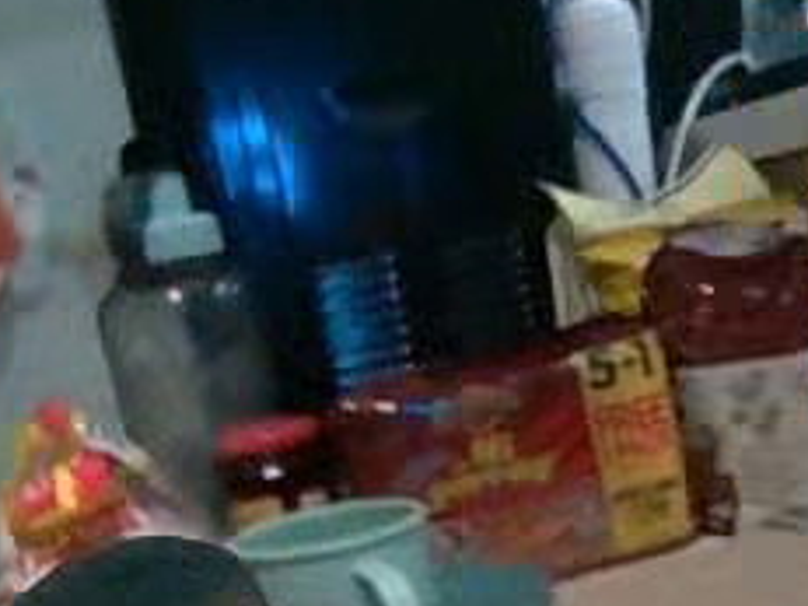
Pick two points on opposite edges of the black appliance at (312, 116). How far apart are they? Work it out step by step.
Real size ~ 26.4 cm
Opposite edges: (140, 143), (548, 80)
Apparent size = sqrt((548 - 140)**2 + (143 - 80)**2) = 413 px
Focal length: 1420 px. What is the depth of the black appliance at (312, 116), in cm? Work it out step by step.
Depth = focal length * real size / apparent size = 1420 * 26.4 / 413 = 90.8 cm
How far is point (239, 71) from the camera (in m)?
0.870
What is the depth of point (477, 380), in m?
0.744
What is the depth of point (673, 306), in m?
0.772
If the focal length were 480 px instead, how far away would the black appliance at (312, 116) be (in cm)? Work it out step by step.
Depth = focal length * real size / apparent size = 480 * 26.4 / 413 = 30.7 cm
